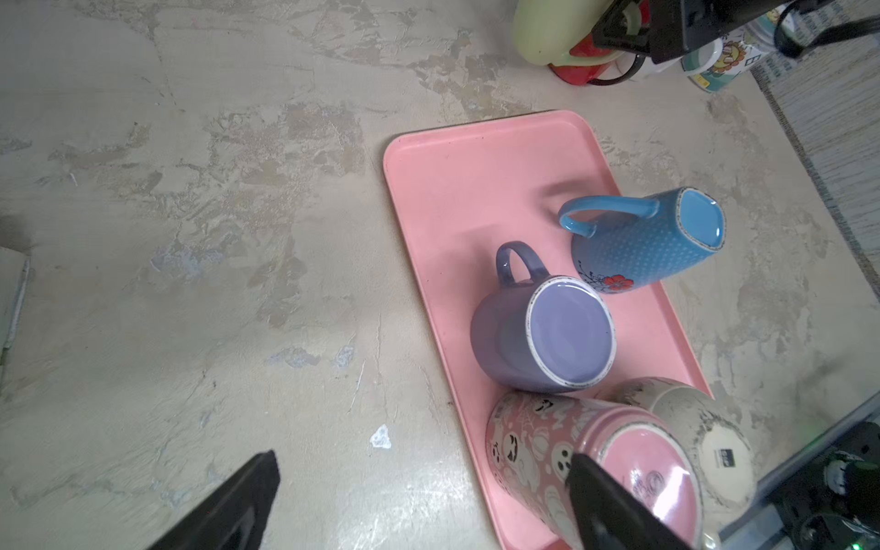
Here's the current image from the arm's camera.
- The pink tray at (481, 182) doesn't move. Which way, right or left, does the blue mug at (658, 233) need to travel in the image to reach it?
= left
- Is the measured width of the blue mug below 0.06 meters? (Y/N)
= N
